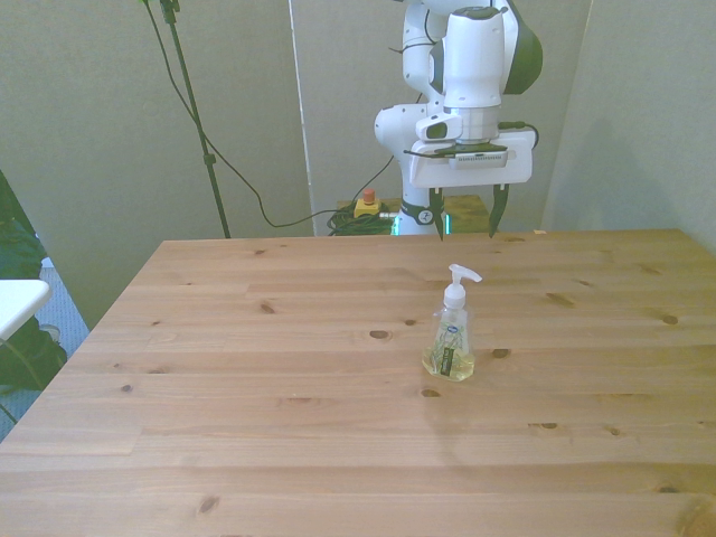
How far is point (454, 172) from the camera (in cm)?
71.7
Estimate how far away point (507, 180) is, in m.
0.722
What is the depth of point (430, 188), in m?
0.738
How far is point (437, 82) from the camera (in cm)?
69.8
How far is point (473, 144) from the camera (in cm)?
68.5
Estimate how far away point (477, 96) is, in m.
0.644
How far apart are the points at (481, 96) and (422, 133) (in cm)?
9.8
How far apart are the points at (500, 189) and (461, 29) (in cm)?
25.1
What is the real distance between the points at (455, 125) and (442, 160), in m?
0.063
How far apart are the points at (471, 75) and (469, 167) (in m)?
0.140
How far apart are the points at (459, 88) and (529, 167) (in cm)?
17.3
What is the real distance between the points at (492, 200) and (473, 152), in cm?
9.2
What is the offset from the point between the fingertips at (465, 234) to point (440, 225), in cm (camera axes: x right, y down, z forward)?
-4.9, -1.4, -1.9
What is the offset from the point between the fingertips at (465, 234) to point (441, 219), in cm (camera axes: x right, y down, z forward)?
-4.8, -2.3, -2.4
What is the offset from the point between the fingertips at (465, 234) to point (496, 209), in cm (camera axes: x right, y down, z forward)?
4.3, -3.9, -3.4
